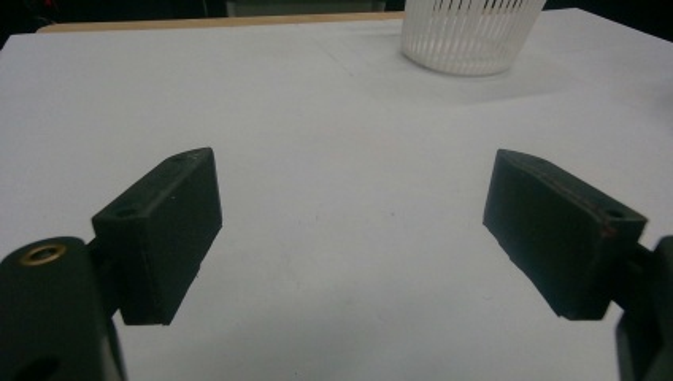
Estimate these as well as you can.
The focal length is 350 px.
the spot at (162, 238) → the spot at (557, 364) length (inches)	6.0
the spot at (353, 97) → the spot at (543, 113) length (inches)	6.7
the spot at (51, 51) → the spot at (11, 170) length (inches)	6.9
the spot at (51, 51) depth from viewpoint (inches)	11.8
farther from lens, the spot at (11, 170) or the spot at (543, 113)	spot at (543, 113)
